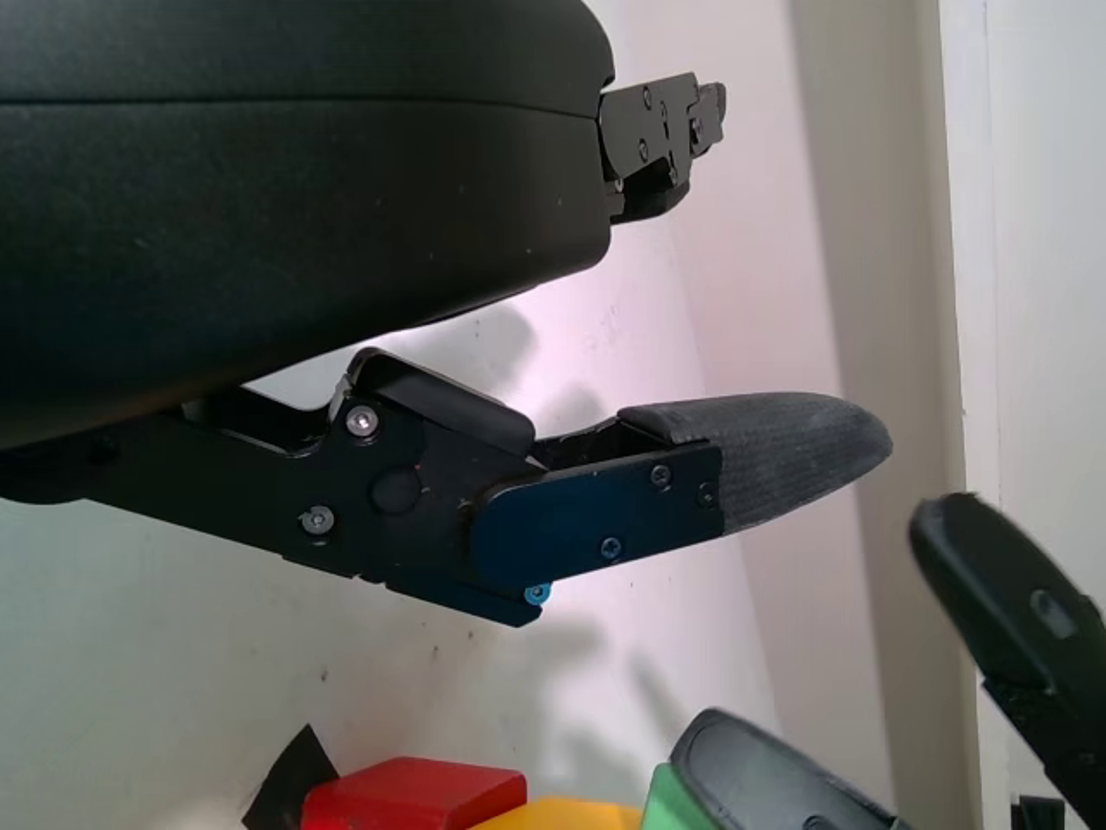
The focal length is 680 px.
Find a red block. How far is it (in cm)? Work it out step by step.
Pixel: (405, 794)
Edge pixels: (311, 793), (526, 793)
Apparent span = 526 - 311 = 215 px
Physical span: about 6.3 cm
Distance = focal length * physical span / apparent span = 680 * 6.3 / 215 = 19.9 cm
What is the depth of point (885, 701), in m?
0.654
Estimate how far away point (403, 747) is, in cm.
22.9
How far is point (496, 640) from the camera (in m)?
0.285
